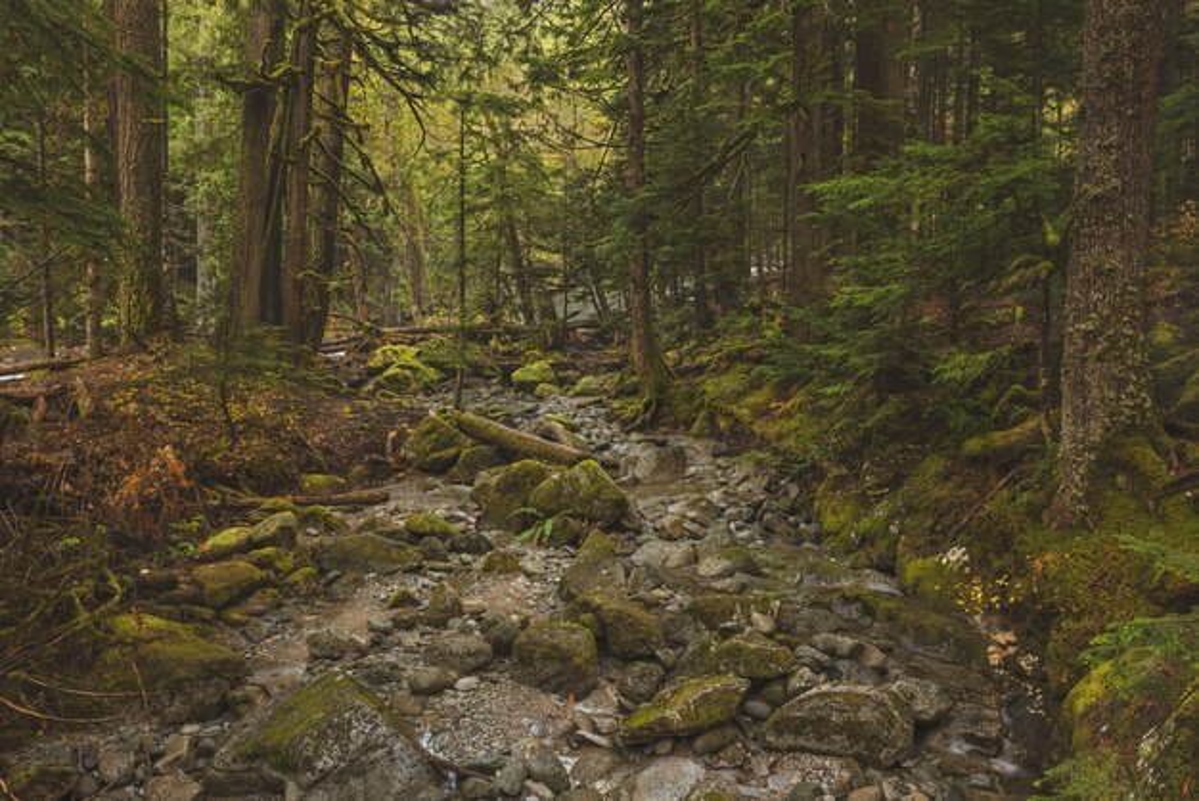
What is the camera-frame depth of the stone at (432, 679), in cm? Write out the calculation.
Opposite edges: (406, 680), (456, 680)
True span parallel to the image plane ≈ 39.0 cm
Span in pixels = 456 - 406 = 50 px
Focal length ≈ 720 px
Depth = focal length * true span / span in pixels = 720 * 39.0 / 50 = 561.6 cm
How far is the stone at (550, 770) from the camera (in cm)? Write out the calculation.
Opposite edges: (550, 750), (550, 789)
True span parallel to the image plane ≈ 25.3 cm
Span in pixels = 789 - 750 = 39 px
Depth = focal length * true span / span in pixels = 720 * 25.3 / 39 = 467.1 cm
